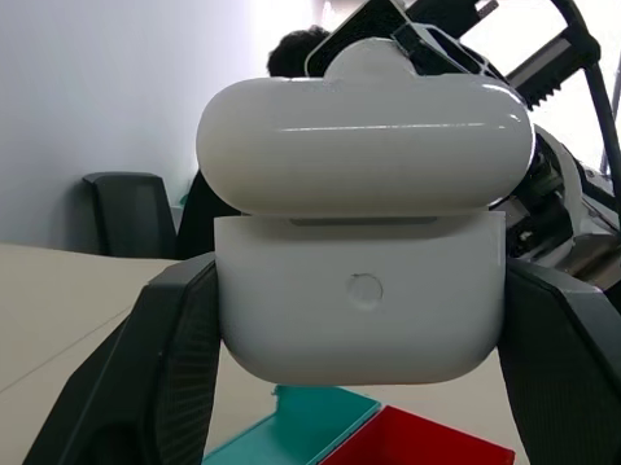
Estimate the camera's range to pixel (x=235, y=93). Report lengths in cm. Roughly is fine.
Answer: 8 cm
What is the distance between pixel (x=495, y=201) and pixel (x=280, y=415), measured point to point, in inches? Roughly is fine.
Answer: 13 in
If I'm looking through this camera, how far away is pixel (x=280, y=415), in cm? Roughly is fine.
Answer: 36 cm
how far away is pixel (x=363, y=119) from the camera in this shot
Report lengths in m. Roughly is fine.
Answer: 0.08 m
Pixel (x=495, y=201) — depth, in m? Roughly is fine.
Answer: 0.08 m
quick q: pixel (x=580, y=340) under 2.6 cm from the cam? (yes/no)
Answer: no
